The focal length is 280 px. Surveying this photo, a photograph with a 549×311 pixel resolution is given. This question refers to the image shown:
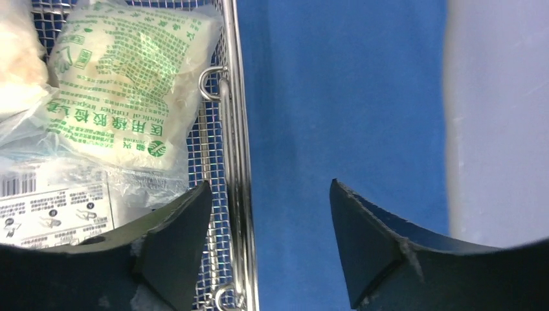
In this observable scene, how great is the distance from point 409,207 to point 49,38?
0.977 feet

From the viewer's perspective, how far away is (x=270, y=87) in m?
0.211

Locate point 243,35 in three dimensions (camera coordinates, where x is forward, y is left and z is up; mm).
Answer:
(204, 21, 88)

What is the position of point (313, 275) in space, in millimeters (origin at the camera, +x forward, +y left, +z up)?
(227, -32, -97)

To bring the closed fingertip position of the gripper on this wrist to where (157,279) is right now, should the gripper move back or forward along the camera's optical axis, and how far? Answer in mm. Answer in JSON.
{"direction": "back", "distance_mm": 69}

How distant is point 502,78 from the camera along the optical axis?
22.1 cm

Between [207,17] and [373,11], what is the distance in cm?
14.8

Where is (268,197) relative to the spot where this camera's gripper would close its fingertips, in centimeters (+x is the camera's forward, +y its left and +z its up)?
(6.4, 0.2, -1.5)

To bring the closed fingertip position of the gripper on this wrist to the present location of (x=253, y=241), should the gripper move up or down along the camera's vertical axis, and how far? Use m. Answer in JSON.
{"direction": "down", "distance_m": 0.026}

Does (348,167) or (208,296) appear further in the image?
(348,167)

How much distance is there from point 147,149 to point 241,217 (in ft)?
0.216

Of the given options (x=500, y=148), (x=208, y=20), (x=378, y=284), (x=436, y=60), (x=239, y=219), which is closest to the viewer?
(x=378, y=284)

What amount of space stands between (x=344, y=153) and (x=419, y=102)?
89 millimetres

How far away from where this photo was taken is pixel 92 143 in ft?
0.478

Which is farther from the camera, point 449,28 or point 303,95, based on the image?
point 449,28

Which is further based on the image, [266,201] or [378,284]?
[266,201]

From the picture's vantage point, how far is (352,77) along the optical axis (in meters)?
0.229

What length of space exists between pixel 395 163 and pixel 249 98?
139 millimetres

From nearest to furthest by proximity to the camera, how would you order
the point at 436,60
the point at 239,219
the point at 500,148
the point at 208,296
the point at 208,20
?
the point at 239,219
the point at 208,20
the point at 208,296
the point at 500,148
the point at 436,60

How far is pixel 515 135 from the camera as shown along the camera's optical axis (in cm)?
21.7

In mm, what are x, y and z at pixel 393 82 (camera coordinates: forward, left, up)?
(241, -104, 64)

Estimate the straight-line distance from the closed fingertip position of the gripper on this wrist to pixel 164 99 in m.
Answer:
0.077

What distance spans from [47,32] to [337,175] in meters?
0.220

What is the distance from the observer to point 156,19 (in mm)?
153

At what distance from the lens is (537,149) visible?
0.205 meters

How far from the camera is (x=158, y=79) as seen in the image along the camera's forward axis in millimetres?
153

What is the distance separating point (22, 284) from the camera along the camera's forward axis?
1.65 inches
